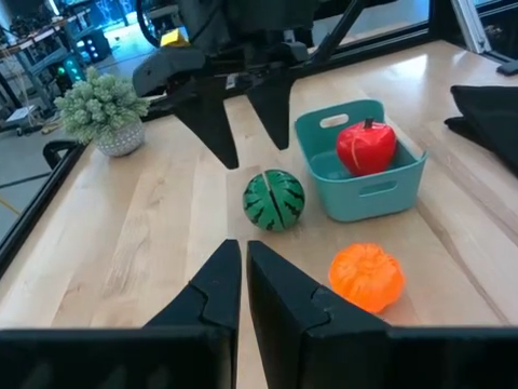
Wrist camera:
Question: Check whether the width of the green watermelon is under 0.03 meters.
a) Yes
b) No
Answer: b) No

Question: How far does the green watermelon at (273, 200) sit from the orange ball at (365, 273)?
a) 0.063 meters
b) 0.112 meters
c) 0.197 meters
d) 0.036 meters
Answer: b) 0.112 meters

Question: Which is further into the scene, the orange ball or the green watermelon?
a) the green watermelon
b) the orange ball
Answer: a) the green watermelon

